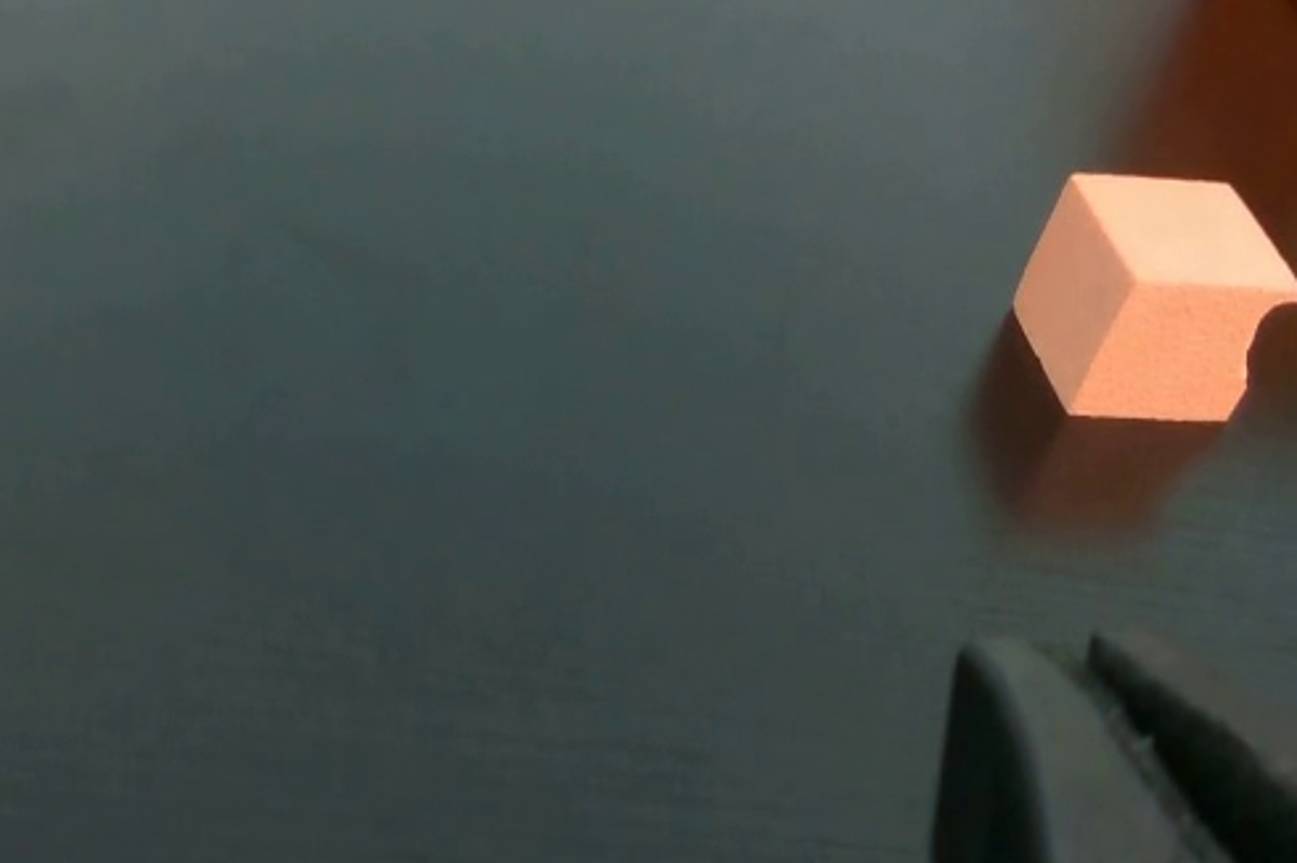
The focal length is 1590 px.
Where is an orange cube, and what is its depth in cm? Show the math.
Location: (1147, 292)
Endpoints: (1018, 290), (1274, 308)
Apparent size = √((1274 − 1018)² + (308 − 290)²) = 257 px
Actual size ≈ 5.2 cm
Depth = focal length × actual size / apparent size = 1590 × 5.2 / 257 = 32.2 cm
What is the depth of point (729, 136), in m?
0.40
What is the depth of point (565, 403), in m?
0.32
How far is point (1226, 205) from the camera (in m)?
0.34
